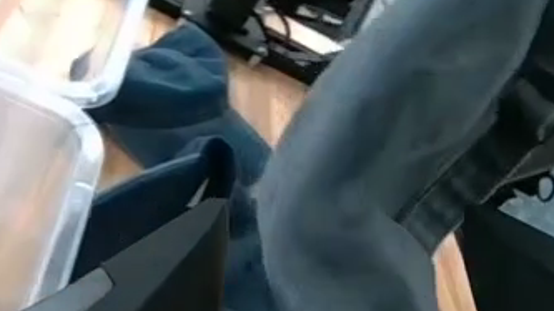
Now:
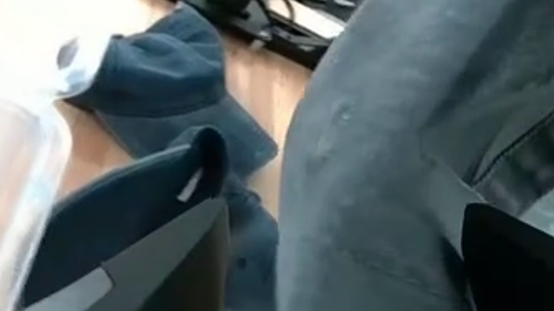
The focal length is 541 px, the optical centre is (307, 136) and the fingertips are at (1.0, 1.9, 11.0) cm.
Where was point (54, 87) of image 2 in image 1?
[83, 96]
